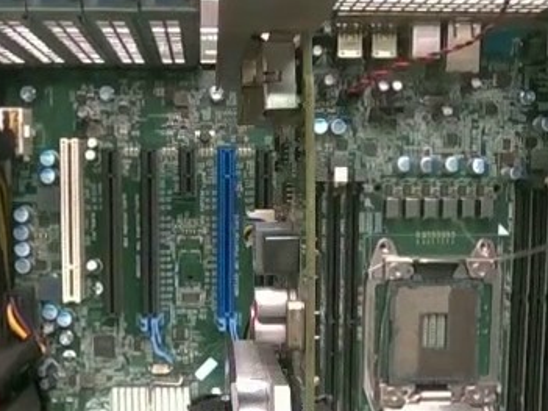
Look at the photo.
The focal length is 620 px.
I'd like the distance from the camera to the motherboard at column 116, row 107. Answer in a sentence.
From the lens, the motherboard at column 116, row 107 is about 32.6 cm away.
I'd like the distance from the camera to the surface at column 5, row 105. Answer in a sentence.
From the lens, the surface at column 5, row 105 is about 32.0 cm away.
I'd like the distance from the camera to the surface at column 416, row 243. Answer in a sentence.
From the lens, the surface at column 416, row 243 is about 34.6 cm away.
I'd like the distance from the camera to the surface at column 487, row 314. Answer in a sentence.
From the lens, the surface at column 487, row 314 is about 35.2 cm away.
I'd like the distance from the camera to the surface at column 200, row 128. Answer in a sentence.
From the lens, the surface at column 200, row 128 is about 33.2 cm away.
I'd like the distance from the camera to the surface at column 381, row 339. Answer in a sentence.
From the lens, the surface at column 381, row 339 is about 34.4 cm away.
